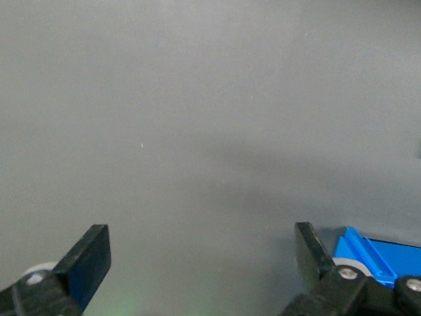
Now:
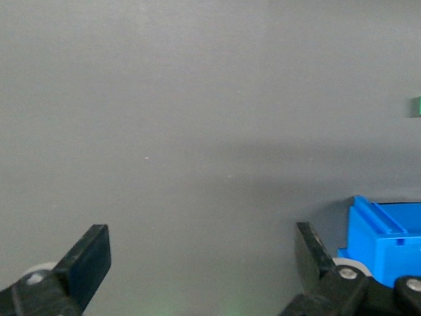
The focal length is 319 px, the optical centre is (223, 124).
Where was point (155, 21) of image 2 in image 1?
[180, 5]
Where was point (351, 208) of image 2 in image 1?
[341, 238]
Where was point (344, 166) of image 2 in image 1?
[343, 194]
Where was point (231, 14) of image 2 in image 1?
[260, 14]
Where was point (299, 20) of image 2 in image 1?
[330, 36]
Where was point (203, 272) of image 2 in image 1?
[177, 274]
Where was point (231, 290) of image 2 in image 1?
[202, 297]
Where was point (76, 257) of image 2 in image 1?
on the gripper
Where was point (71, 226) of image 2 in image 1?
[50, 201]
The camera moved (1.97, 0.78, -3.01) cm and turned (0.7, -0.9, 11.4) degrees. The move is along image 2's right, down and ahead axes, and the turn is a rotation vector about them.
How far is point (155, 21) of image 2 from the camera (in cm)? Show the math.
In image 1: (180, 5)
Lens distortion: small
Corrected for the turn = (180, 5) rotated by (-0.7, 0.9, -11.4) degrees = (163, 20)
Disparity in x = 163 - 155 = 8 px, too small to triangulate
Depth by eye ≈ 55.0 cm
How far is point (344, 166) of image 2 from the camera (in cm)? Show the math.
In image 1: (343, 194)
Lens distortion: small
Corrected for the turn = (343, 194) rotated by (-0.7, 0.9, -11.4) degrees = (361, 173)
Disparity in x = 361 - 344 = 17 px
Pixels from centre = 361 - 223 = 138 px
Depth = (focal length × move right - pixels from centre × move ahead) / disparity = (319 × 1.97 - 138 × (-3.01)) / 17 = (628.43 - (-415.38)) / 17 = 1043.81 / 17 = 61.4 cm
